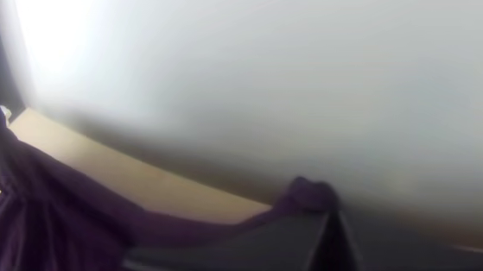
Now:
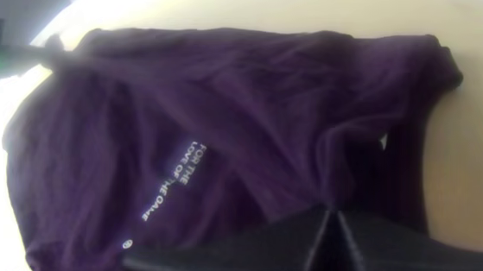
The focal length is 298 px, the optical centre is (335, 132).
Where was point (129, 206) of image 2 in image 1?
out of view
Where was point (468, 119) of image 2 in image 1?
out of view
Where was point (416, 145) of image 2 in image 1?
out of view
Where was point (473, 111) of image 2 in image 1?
out of view
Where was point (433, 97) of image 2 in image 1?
out of view
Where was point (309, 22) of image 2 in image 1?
out of view
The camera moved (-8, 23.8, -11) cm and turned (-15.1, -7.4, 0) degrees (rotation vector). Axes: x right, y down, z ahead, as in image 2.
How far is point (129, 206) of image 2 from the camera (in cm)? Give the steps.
Same point in image 1: out of view, so can't triangulate
Depth by eye ≈ 18.3 cm
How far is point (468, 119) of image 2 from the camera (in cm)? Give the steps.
Same point in image 1: out of view, so can't triangulate
Depth by eye ≈ 23.8 cm
